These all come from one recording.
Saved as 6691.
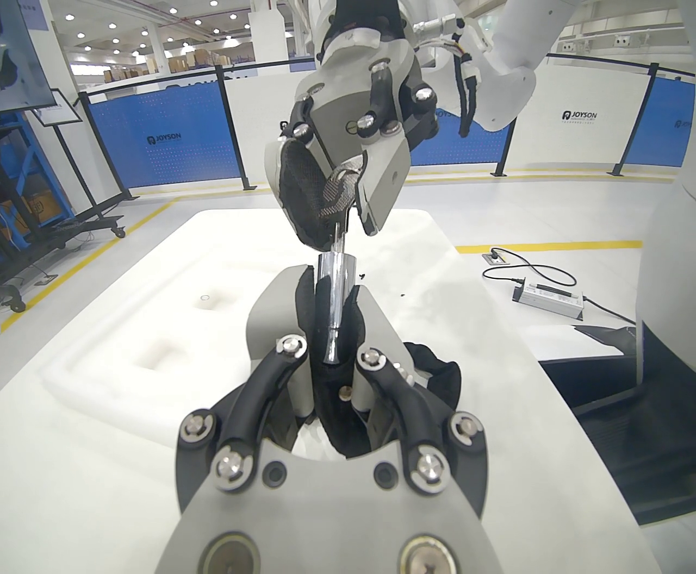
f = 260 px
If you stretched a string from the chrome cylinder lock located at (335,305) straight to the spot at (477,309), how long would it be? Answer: 309 mm.
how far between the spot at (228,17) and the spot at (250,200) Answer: 3215 mm.
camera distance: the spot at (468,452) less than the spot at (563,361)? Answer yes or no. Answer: Yes.
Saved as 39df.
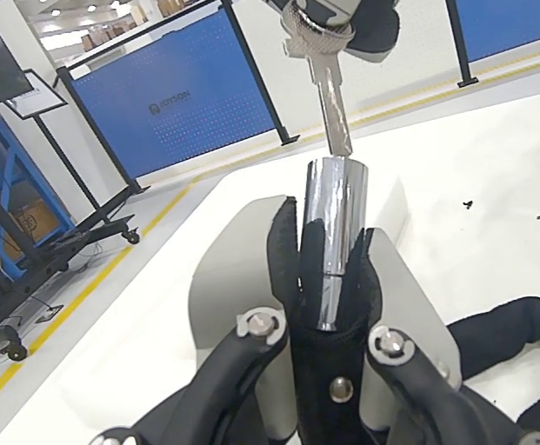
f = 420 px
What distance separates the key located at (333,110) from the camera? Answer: 139 mm.
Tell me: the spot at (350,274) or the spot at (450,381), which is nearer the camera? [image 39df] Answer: The spot at (450,381).
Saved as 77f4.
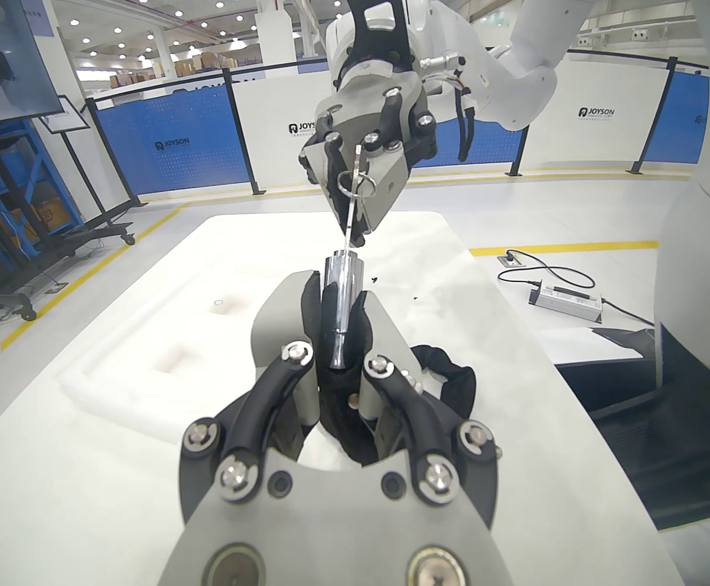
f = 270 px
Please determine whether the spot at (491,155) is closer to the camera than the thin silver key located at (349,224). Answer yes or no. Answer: No.
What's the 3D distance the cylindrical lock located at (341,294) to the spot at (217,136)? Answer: 3347 mm.
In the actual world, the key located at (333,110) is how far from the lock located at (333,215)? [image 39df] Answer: 41 mm.
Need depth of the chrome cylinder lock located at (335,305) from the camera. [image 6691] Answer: 115 mm.
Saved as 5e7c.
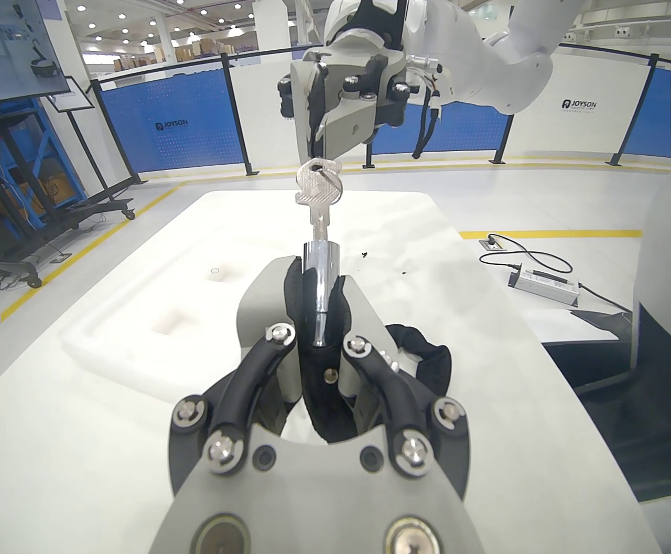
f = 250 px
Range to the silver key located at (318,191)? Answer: 127 mm.
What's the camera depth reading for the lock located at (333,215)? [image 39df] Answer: 118 mm.
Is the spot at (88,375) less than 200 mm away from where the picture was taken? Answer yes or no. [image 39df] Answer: No.
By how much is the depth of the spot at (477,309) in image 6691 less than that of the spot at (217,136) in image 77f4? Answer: 2353 mm.
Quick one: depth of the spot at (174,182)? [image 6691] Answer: 3030 mm.
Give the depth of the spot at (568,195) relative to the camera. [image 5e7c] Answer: 2041 mm.
